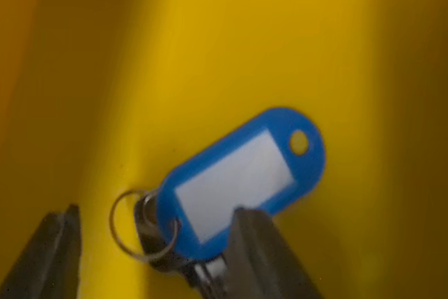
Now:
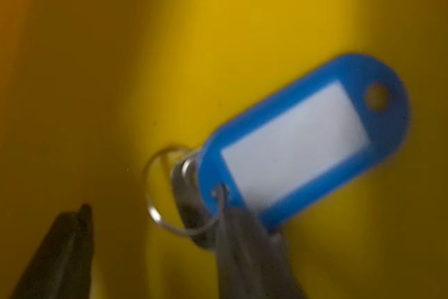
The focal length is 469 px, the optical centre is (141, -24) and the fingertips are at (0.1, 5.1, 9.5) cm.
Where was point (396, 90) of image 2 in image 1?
[314, 137]
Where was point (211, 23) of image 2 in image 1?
[168, 78]
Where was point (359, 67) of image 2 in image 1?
[284, 118]
